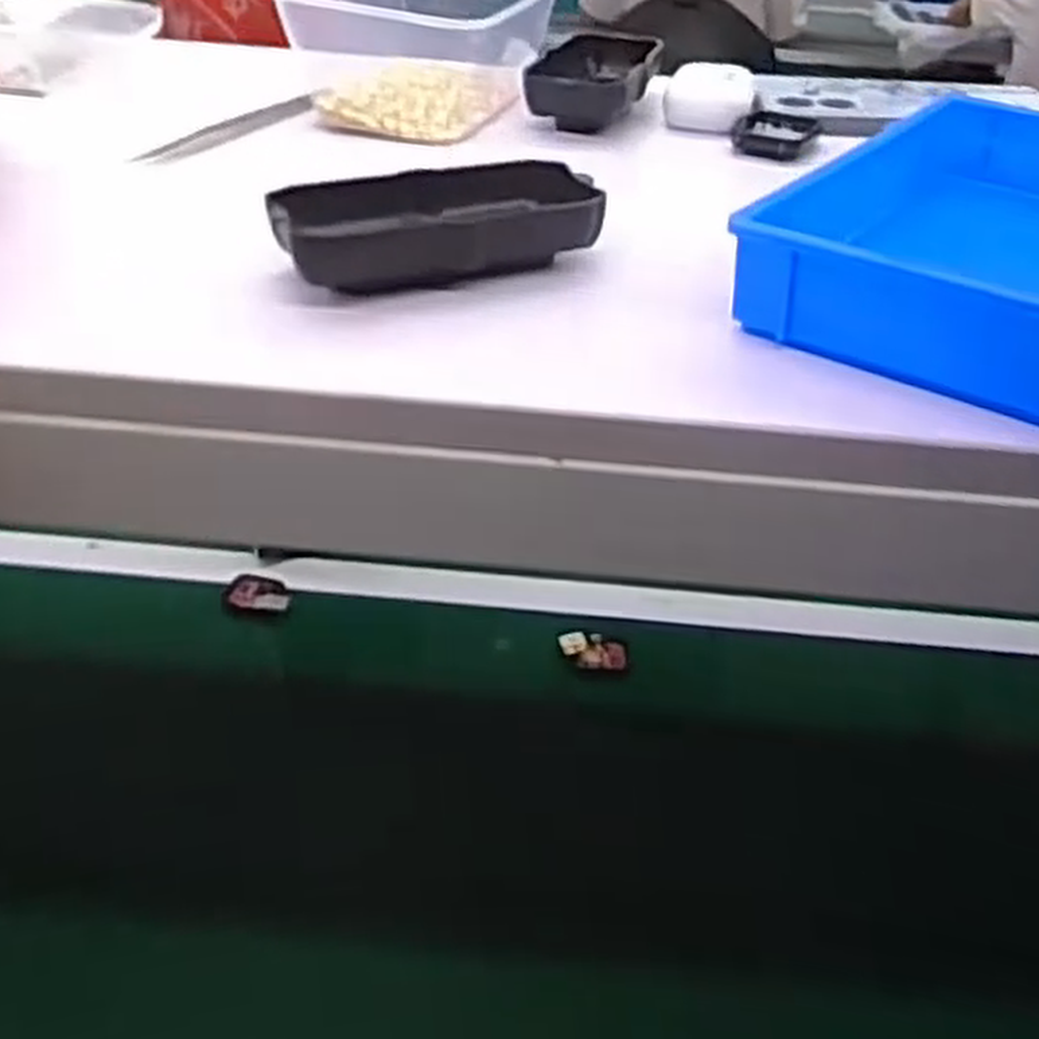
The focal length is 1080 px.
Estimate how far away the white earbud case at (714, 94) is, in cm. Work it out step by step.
Endpoints: (662, 99), (756, 99)
Real size ≈ 4.8 cm
Size in the image = 756 − 662 = 94 px
Distance from the camera = focal length × real size ÷ size in the image = 1080 × 4.8 ÷ 94 = 55.1 cm
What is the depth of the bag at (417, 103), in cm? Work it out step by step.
Endpoints: (320, 92), (511, 107)
Real size ≈ 9.8 cm
Size in the image = √((511 − 320)² + (107 − 92)²) = 192 px
Distance from the camera = focal length × real size ÷ size in the image = 1080 × 9.8 ÷ 192 = 55.1 cm
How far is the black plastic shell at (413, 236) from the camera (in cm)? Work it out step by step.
Endpoints: (279, 247), (606, 206)
Real size ≈ 11.8 cm
Size in the image = √((606 − 279)² + (247 − 206)²) = 330 px
Distance from the camera = focal length × real size ÷ size in the image = 1080 × 11.8 ÷ 330 = 38.6 cm
